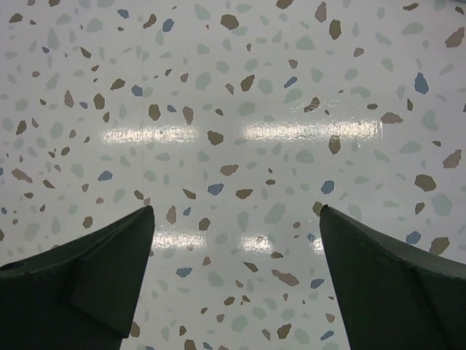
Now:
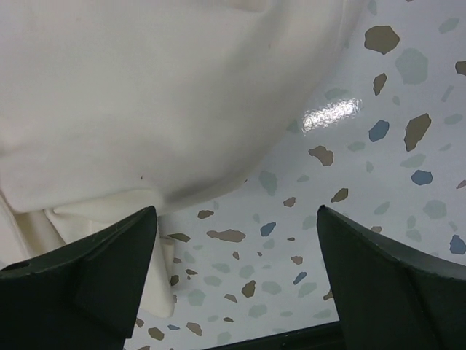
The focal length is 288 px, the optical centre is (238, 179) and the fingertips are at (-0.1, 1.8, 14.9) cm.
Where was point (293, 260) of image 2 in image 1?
[327, 317]
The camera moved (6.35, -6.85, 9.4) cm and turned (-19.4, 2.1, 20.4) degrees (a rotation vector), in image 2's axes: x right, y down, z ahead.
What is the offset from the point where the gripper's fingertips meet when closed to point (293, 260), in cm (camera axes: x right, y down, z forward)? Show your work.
Match in image 1: (327, 317)
Lens distortion: small
Corrected for the turn = (327, 317) rotated by (19.4, -2.1, -20.4) degrees = (332, 178)
Parallax in y = 178 - 260 = -82 px
Pixels from centre = 178 - 179 = -1 px
Depth = (focal length * move down - pixels from centre * move ahead) / parallax = (288 * (-6.85) - (-1) * 9.4) / (-82) = (-1972.8 - (-9.4)) / (-82) = -1963.4 / (-82) = 23.9 cm
Right of the camera = (x - centre x) * depth / focal length = (293 - 238) * 23.9 / 288 = 4.6 cm
Down from the camera = (y - centre y) * depth / focal length = (260 - 179) * 23.9 / 288 = 6.7 cm
Offset = (right, down, depth) - fingertips = (4.6, 6.7, 23.9) - (-0.1, 1.8, 14.9) = (4.7, 4.9, 9.0) cm
Is that point where the fingertips would close? no
